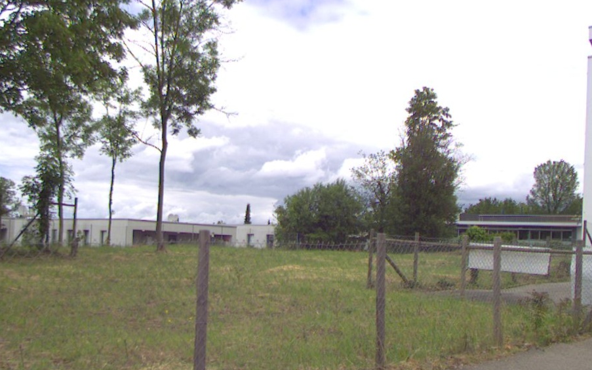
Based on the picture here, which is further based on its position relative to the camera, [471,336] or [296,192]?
[296,192]

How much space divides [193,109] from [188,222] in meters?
32.5

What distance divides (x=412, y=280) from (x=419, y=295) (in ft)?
6.89

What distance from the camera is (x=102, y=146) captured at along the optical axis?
1382 inches

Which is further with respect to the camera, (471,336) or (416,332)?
(416,332)

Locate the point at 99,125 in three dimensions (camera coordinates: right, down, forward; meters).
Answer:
(-10.23, -3.00, 33.39)

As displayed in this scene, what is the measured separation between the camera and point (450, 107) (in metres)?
62.2

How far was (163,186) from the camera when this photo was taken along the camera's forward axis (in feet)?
93.5

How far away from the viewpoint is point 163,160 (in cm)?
2856

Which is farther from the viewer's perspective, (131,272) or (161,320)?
(131,272)

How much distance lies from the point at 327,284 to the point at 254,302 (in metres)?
3.30

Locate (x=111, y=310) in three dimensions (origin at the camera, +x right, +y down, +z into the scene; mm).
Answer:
(-2637, 1724, 8982)

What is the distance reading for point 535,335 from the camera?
8.38 metres

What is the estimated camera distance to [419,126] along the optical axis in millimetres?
64025

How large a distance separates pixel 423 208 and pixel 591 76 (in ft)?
102

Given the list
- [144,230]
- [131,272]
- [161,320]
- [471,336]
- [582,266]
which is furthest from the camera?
[144,230]

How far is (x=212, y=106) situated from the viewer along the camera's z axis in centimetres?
2790

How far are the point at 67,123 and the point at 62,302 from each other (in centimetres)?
2435

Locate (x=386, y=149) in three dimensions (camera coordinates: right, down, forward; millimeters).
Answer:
(7592, -2824, 56940)

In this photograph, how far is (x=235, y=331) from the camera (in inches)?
305

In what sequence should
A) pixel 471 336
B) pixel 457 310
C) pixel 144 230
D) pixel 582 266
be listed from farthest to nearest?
pixel 144 230 → pixel 582 266 → pixel 457 310 → pixel 471 336

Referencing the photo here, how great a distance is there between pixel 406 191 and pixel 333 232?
8738mm

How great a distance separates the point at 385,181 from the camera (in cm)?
5706
